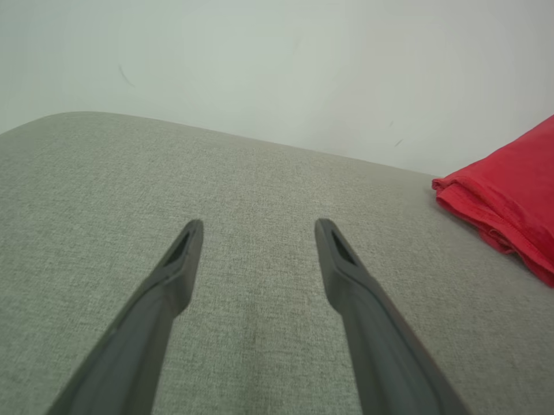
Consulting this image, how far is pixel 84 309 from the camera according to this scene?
14.7 centimetres

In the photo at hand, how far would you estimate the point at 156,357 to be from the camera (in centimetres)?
6.7

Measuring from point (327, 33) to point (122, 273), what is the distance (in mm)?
493

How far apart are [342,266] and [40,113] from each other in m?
0.681

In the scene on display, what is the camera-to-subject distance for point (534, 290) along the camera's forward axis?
246mm

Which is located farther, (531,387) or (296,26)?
(296,26)

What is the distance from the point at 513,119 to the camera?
22.69 inches

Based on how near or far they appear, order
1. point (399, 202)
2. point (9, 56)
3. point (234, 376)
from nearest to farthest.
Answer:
1. point (234, 376)
2. point (399, 202)
3. point (9, 56)

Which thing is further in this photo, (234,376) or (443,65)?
(443,65)

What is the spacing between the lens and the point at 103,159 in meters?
0.262

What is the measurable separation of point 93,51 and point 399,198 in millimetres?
555

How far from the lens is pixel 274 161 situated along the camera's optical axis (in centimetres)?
33.6

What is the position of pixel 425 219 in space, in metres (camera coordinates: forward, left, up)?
(0.297, -0.150, -0.012)

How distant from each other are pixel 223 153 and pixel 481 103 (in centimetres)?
53.2

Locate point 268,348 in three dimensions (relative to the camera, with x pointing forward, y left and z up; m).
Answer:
(0.156, 0.005, -0.078)

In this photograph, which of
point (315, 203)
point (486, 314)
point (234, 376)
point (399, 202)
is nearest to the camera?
point (234, 376)

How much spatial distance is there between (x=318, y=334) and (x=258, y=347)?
0.037 m

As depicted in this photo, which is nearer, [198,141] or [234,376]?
[234,376]

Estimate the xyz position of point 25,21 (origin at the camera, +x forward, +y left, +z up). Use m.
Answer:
(0.424, 0.439, 0.328)

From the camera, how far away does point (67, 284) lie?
0.155 m

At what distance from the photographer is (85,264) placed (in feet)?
0.546

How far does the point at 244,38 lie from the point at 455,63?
1.255 ft

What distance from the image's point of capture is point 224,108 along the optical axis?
530 mm
